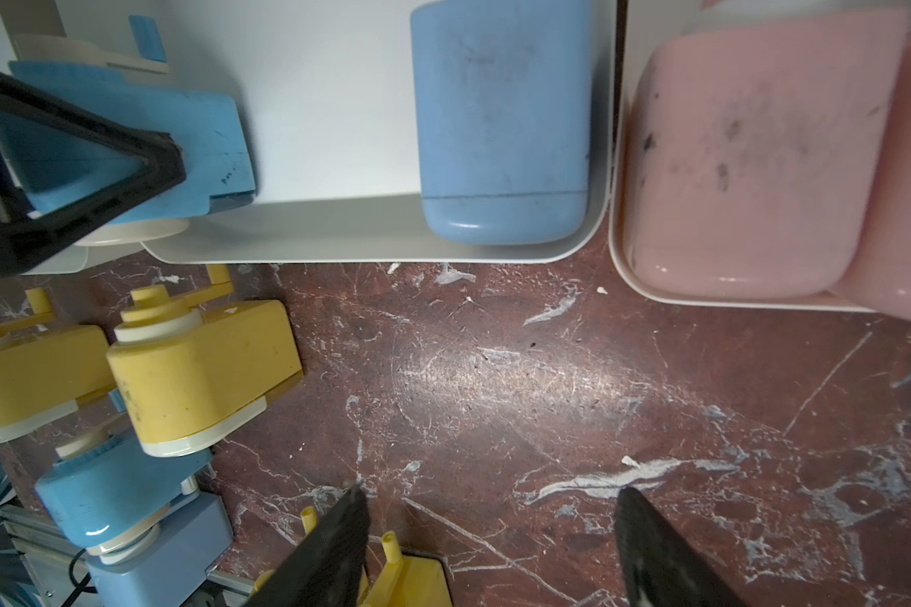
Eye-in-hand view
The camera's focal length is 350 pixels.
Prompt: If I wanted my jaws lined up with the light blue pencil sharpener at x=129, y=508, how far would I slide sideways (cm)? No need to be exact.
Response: Left 27 cm

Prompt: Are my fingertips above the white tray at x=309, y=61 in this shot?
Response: Nope

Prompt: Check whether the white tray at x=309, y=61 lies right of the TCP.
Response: Nope

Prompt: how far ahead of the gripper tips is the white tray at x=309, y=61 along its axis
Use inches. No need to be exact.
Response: 6 in

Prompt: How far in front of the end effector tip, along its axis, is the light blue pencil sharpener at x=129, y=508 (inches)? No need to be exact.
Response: 4 in

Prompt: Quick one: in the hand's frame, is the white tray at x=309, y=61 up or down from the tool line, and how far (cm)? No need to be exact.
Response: Up 11 cm

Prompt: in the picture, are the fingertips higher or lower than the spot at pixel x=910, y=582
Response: Higher

